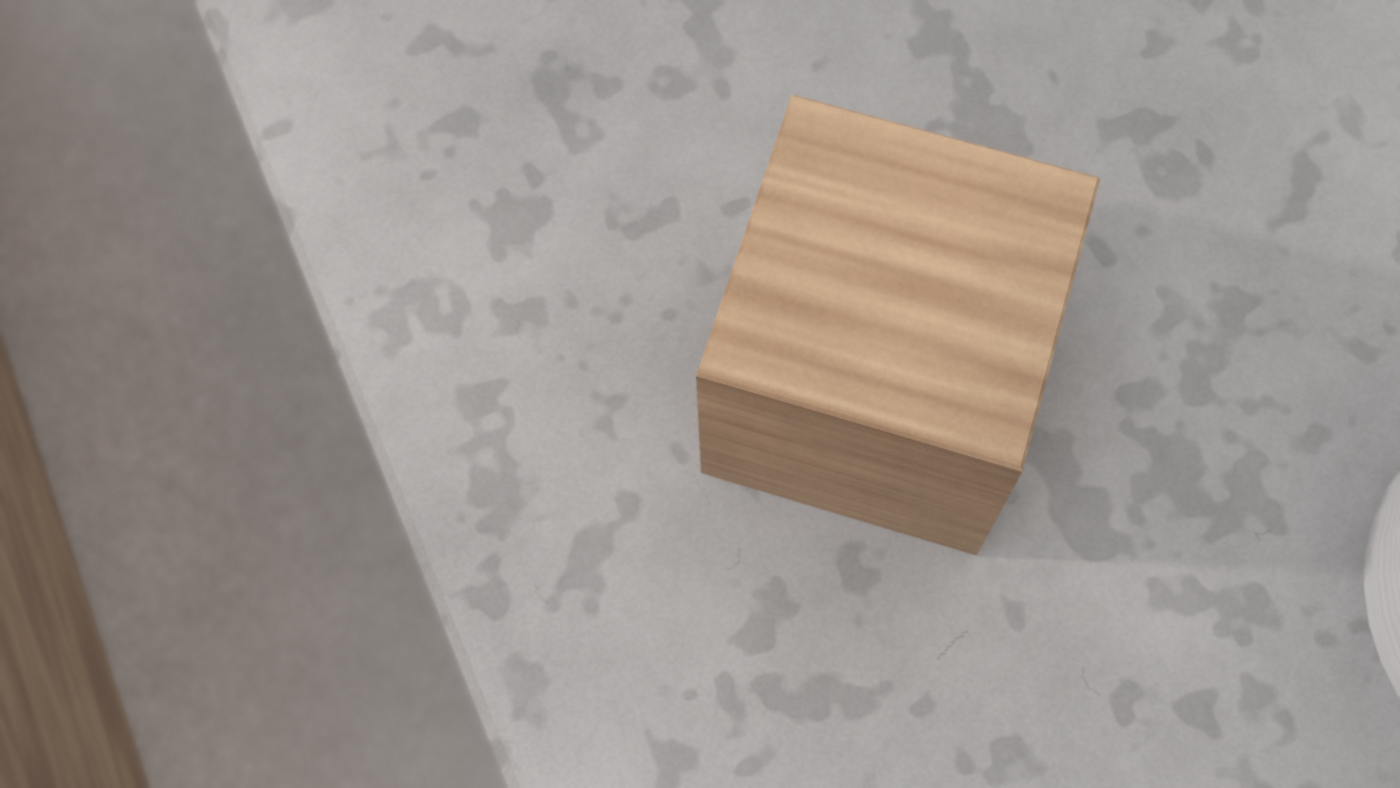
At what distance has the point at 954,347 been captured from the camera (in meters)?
0.239

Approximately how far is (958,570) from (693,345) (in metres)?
0.058

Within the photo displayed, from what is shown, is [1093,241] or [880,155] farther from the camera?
[1093,241]

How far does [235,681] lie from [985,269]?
2.940ft

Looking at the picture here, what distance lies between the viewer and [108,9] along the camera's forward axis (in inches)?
48.01

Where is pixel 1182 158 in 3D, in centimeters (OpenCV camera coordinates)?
(8.4, -4.1, 30.0)

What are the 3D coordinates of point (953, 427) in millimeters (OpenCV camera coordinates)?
(35, 5, 235)

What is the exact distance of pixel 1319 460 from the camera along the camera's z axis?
281mm

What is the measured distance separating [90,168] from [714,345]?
103.8cm

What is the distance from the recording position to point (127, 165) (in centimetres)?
117.7

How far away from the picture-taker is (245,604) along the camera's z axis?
42.16 inches

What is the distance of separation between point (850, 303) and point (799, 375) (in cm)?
1.3

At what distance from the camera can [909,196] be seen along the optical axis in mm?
247

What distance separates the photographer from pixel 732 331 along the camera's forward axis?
0.787ft

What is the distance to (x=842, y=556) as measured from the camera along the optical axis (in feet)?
0.908

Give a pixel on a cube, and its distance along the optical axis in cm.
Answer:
[890, 323], 24.0 cm

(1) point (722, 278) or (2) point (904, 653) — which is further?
(1) point (722, 278)

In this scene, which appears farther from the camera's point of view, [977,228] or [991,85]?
[991,85]
